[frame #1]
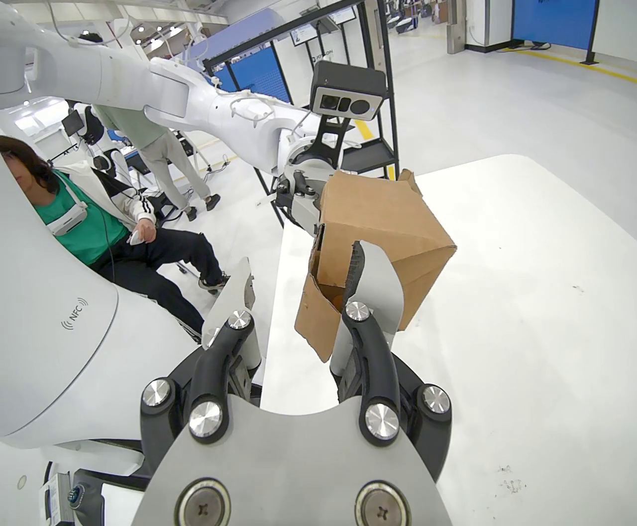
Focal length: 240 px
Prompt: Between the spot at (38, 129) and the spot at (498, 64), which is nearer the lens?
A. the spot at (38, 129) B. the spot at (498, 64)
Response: B

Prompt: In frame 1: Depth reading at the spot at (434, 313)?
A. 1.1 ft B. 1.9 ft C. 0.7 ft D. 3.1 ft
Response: A

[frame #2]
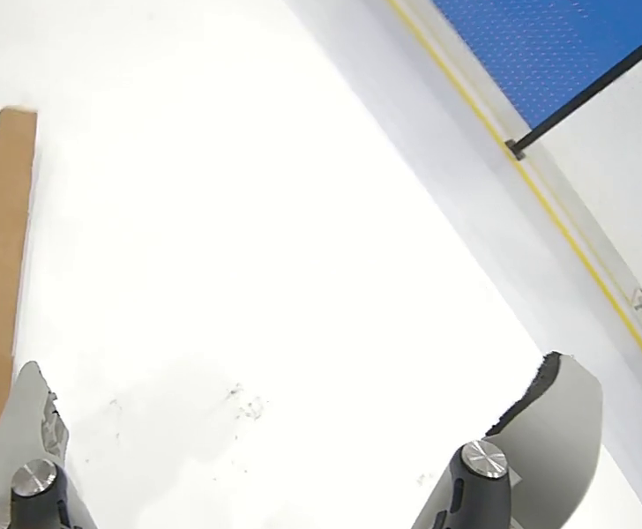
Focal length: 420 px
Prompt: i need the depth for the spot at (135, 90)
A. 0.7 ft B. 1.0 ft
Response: B

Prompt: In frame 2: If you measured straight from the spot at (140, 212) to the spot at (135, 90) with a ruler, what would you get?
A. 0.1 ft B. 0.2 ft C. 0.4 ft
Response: C

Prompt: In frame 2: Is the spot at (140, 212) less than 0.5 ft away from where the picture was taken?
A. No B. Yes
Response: A

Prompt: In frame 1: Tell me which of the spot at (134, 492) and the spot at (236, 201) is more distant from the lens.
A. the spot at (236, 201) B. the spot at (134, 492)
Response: A

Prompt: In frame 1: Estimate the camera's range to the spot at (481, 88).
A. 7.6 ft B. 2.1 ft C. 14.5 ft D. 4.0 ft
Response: A

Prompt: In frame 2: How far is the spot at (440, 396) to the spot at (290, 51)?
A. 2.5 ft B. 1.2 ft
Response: B

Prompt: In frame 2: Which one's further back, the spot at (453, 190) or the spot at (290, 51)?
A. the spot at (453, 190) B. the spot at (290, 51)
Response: A

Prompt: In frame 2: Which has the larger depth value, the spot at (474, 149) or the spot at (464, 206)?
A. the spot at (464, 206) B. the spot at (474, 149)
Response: B

